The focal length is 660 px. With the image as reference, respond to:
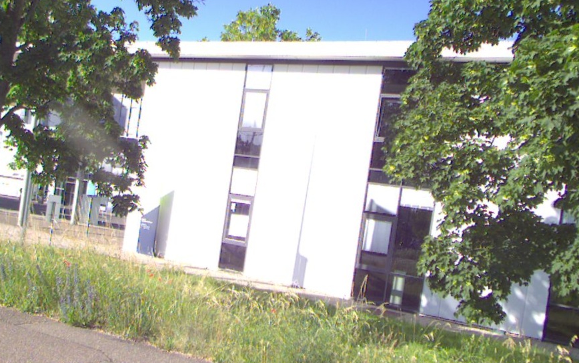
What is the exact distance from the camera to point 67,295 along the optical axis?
26.7 ft

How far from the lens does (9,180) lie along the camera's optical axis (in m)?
70.3

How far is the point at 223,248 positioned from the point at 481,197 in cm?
1690

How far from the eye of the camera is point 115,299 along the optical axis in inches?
310

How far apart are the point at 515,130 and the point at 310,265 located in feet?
46.0

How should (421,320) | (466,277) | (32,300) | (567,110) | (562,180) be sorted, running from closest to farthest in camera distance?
(567,110), (562,180), (32,300), (466,277), (421,320)

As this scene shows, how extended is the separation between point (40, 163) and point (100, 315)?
899 centimetres

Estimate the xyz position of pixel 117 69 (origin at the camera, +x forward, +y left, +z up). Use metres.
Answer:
(12.87, 3.40, 2.10)

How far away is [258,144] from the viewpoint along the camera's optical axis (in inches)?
1174

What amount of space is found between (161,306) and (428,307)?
46.1 feet

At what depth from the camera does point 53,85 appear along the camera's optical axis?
46.4ft

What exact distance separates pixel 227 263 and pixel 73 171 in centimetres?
1437

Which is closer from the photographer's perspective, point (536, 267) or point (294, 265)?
point (536, 267)

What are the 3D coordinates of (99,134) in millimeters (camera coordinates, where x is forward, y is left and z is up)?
(15275, 4488, 1045)

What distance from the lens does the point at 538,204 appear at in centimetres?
896

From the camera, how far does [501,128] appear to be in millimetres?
9683

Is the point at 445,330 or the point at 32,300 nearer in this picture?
the point at 32,300

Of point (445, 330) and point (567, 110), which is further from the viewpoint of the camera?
point (445, 330)

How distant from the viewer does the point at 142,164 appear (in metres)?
15.3

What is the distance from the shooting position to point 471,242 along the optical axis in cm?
916

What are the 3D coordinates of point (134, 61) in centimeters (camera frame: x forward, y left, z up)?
(1250, 297, 219)

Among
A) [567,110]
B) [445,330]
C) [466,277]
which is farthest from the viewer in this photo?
[445,330]

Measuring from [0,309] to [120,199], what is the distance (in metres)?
6.67
